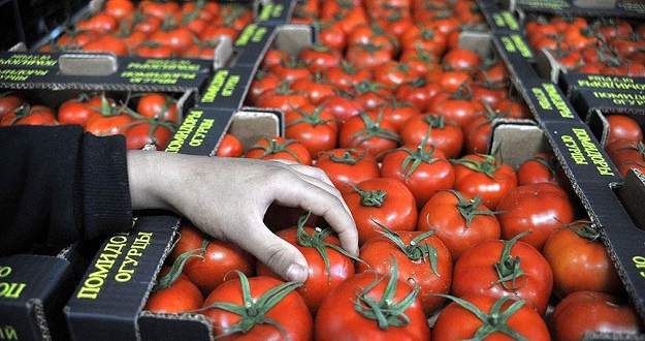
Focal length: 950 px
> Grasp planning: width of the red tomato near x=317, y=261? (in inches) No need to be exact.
3 in
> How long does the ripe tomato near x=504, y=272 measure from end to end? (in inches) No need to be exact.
3 in
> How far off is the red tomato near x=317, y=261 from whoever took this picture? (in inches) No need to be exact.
28 in
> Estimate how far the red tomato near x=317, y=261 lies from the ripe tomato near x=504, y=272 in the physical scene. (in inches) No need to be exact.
6 in
